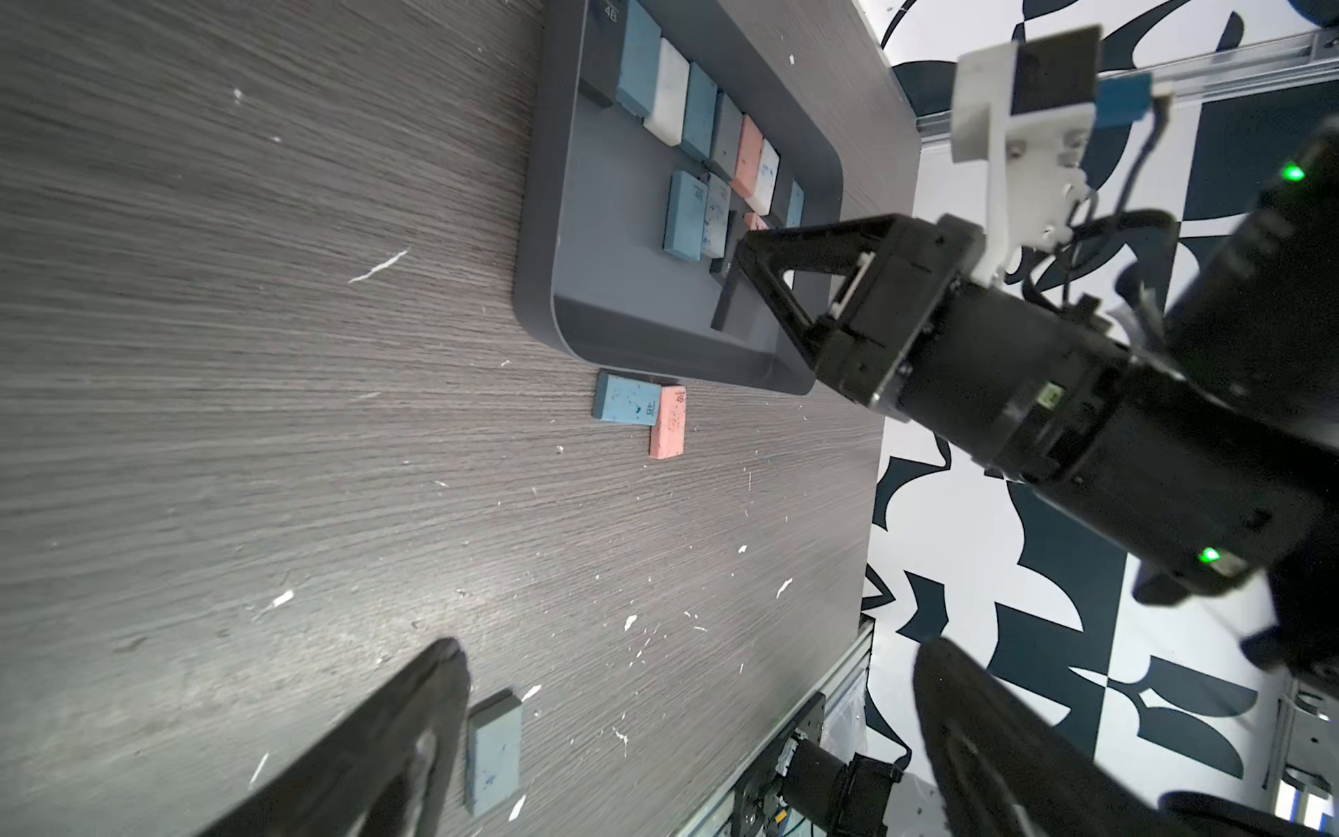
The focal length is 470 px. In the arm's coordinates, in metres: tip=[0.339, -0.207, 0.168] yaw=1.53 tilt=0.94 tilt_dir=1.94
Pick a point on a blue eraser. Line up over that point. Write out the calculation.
Blue eraser: pixel (625, 399)
Spot straight below the gripper: (387, 503)
Gap right in the image ~ 0.122 m
Gap up in the image ~ 0.028 m
Image right, in the arm's axes = (cos(yaw), sin(yaw)) = (cos(1.53), sin(1.53)) = (0.041, 0.999)
Image up, in the arm's axes = (-sin(yaw), cos(yaw)) = (-0.999, 0.041)
Move = gap right * image right + gap up * image up = 0.122 * (0.041, 0.999) + 0.028 * (-0.999, 0.041) = (-0.023, 0.123) m
Goal = tip + move = (0.339, -0.207) + (-0.023, 0.123) = (0.316, -0.084) m
Distance to move = sqrt((-0.023)**2 + 0.123**2) = 0.125 m
Already lined up (within 0.02 m)? 0.125 >= 0.02, so no
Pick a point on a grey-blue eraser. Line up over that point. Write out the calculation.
Grey-blue eraser: pixel (685, 216)
Spot straight below the gripper: (387, 503)
Gap right in the image ~ 0.168 m
Gap up in the image ~ 0.129 m
Image right, in the arm's axes = (cos(yaw), sin(yaw)) = (cos(1.53), sin(1.53)) = (0.041, 0.999)
Image up, in the arm's axes = (-sin(yaw), cos(yaw)) = (-0.999, 0.041)
Move = gap right * image right + gap up * image up = 0.168 * (0.041, 0.999) + 0.129 * (-0.999, 0.041) = (-0.122, 0.173) m
Goal = tip + move = (0.339, -0.207) + (-0.122, 0.173) = (0.217, -0.034) m
Distance to move = sqrt((-0.122)**2 + 0.173**2) = 0.212 m
Already lined up (within 0.02 m)? 0.212 >= 0.02, so no
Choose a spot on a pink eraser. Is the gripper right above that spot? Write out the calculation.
Pink eraser: pixel (667, 434)
Spot straight below the gripper: (387, 503)
Gap right in the image ~ 0.160 m
Gap up in the image ~ 0.003 m
Image right, in the arm's axes = (cos(yaw), sin(yaw)) = (cos(1.53), sin(1.53)) = (0.041, 0.999)
Image up, in the arm's axes = (-sin(yaw), cos(yaw)) = (-0.999, 0.041)
Move = gap right * image right + gap up * image up = 0.160 * (0.041, 0.999) + 0.003 * (-0.999, 0.041) = (0.004, 0.160) m
Goal = tip + move = (0.339, -0.207) + (0.004, 0.160) = (0.343, -0.047) m
Distance to move = sqrt(0.004**2 + 0.160**2) = 0.160 m
Lined up (within 0.02 m)? 0.160 >= 0.02, so no
